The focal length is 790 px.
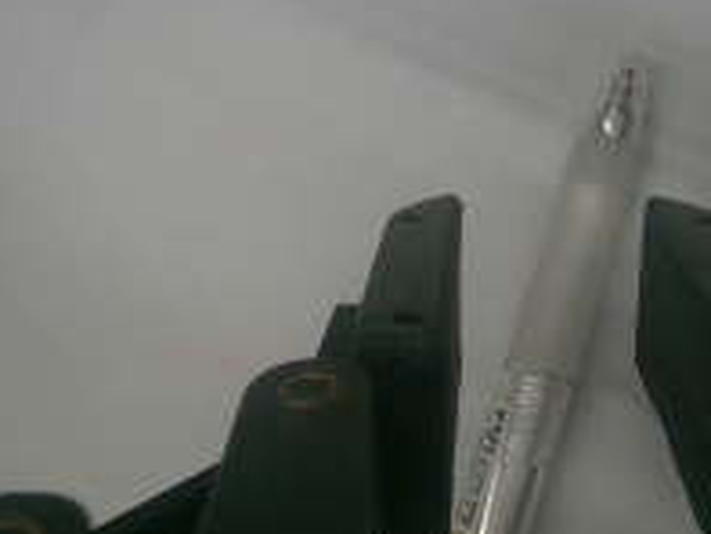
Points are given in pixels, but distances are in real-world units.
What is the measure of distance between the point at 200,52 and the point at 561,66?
0.08 meters

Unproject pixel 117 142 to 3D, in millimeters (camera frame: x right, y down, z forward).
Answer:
(-49, -27, 172)

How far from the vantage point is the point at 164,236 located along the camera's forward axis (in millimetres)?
163

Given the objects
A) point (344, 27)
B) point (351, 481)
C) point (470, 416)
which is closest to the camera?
point (351, 481)

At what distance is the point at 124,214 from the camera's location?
168 mm

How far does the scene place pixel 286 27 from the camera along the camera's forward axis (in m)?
0.16

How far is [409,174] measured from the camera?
0.14 m

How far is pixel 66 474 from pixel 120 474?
0.041ft

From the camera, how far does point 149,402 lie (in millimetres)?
159

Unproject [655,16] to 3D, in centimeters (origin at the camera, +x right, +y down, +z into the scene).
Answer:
(5.3, -4.4, 13.0)

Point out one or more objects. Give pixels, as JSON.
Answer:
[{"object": "clear-barrelled pen", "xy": [561, 322]}]

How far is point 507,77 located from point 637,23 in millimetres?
25

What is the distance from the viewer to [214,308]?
0.512 ft

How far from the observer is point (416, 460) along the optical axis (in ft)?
0.24

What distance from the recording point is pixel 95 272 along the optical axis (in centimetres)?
16.9

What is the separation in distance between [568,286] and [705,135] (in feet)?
0.12

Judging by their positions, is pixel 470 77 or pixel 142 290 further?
pixel 142 290

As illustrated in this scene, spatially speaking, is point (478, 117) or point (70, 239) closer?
point (478, 117)
